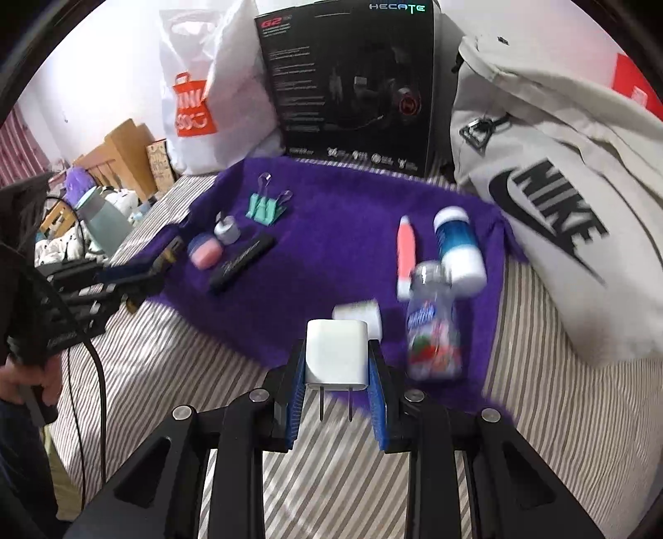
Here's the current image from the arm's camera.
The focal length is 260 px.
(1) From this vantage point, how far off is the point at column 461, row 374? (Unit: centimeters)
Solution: 14.7
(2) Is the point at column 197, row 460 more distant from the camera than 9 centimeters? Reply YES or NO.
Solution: NO.
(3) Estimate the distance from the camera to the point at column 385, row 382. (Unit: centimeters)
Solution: 8.4
